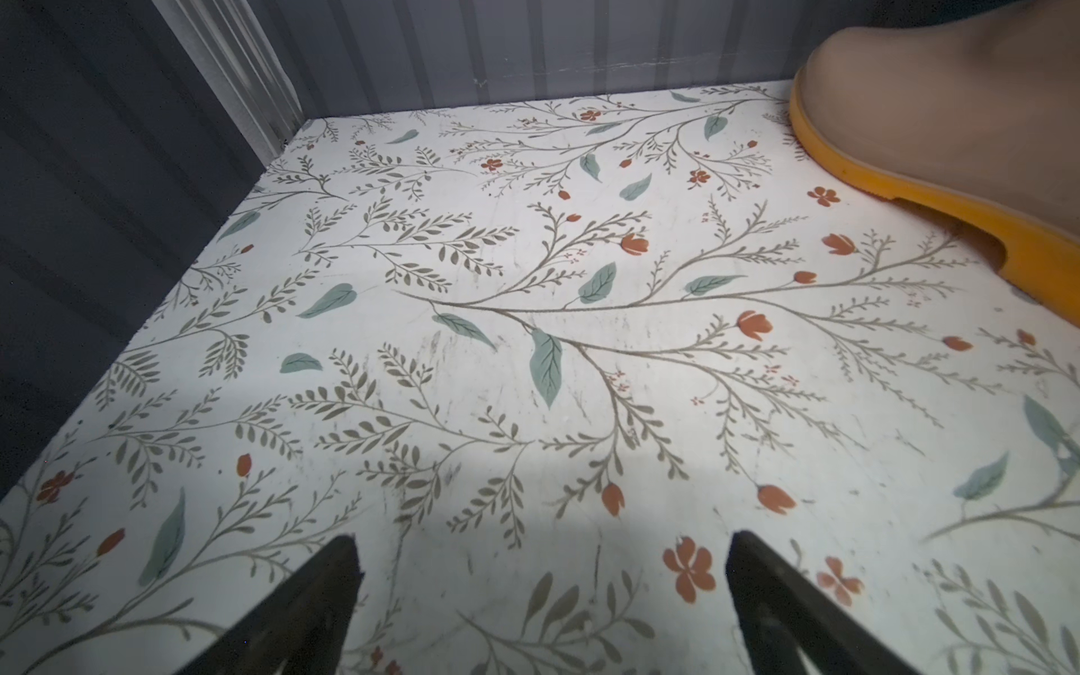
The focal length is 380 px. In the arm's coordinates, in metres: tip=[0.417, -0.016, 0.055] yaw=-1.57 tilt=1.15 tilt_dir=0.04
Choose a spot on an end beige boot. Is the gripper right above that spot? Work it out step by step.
End beige boot: at (935, 116)
Going straight down, the gripper lands at: (551, 577)
Offset right in the picture ≈ 0.200 m
Offset up in the picture ≈ 0.180 m
Picture right, in the arm's axes = (cos(yaw), sin(yaw)) = (cos(-1.57), sin(-1.57)) = (0.001, -1.000)
Picture up, in the arm's axes = (-sin(yaw), cos(yaw)) = (1.000, 0.001)
Move = offset right × picture right + offset up × picture up = 0.200 × (0.001, -1.000) + 0.180 × (1.000, 0.001) = (0.180, -0.200) m
New position = tip + move = (0.417, -0.016) + (0.180, -0.200) = (0.597, -0.216) m
Length of the move = √(0.180² + (-0.200)²) = 0.269 m
Lined up (within 0.02 m)? 0.269 ≥ 0.02, so no
